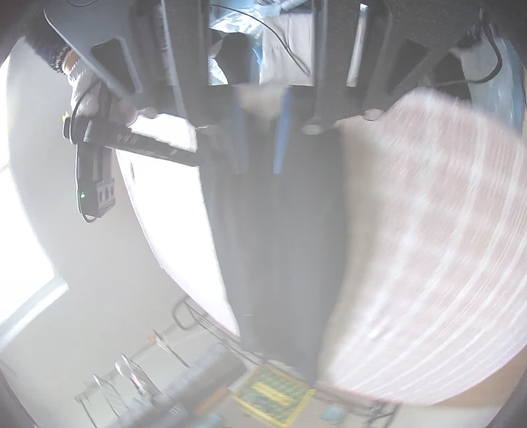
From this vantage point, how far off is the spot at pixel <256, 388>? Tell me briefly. Looks like 27.5 inches.
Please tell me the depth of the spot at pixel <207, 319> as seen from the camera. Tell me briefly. About 48.5 inches from the camera.
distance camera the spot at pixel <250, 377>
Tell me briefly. 30.0 inches, roughly.
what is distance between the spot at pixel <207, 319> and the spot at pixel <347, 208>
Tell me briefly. Straight line: 53.2 inches.
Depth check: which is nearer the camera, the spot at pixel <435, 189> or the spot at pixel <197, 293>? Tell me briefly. the spot at pixel <435, 189>
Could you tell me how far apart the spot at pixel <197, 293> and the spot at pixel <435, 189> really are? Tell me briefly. My estimate is 24.7 inches.
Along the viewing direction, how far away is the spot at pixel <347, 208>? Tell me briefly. That's 6.8 inches.
